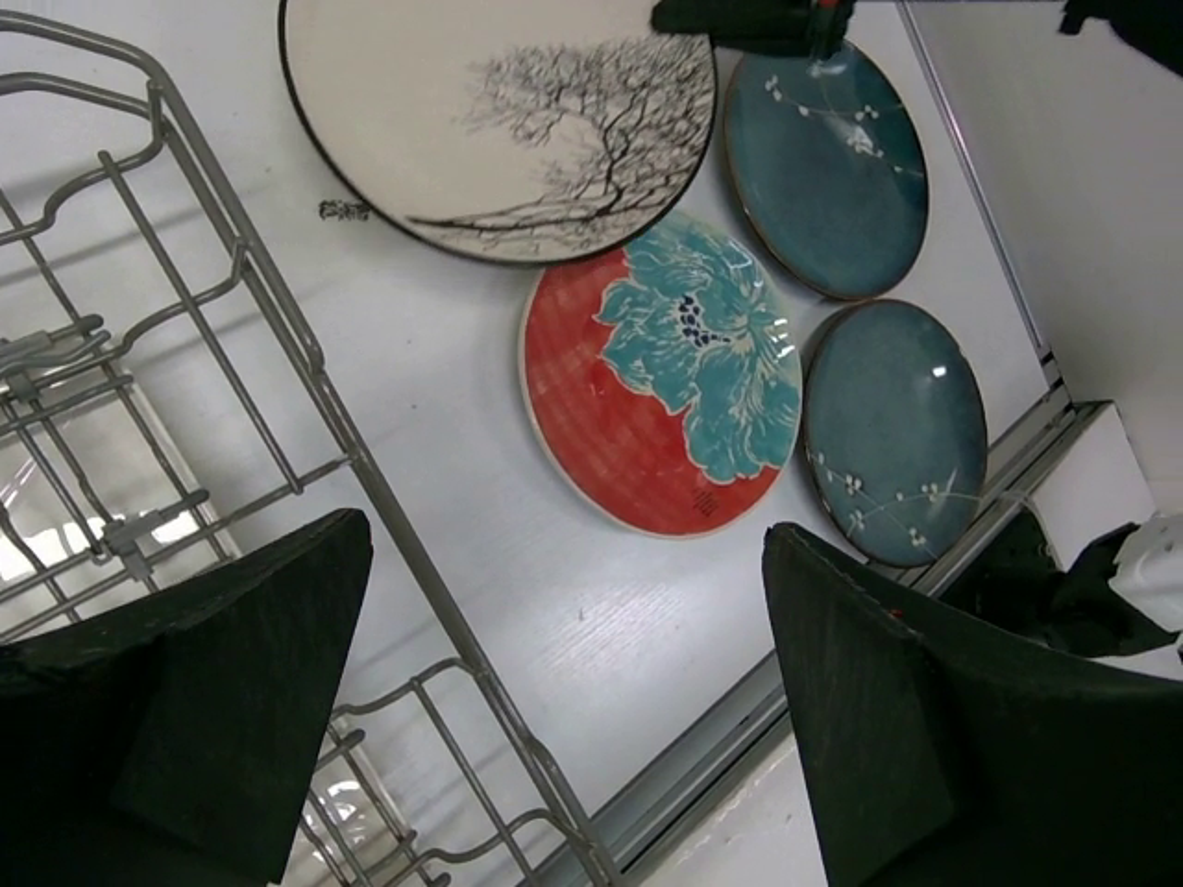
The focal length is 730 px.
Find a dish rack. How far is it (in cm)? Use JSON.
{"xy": [63, 368], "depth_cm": 30.2}
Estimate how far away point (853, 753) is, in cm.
9.8
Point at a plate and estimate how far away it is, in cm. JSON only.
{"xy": [514, 130], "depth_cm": 36.3}
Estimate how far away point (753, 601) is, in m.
0.516
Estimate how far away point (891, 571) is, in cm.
57.9
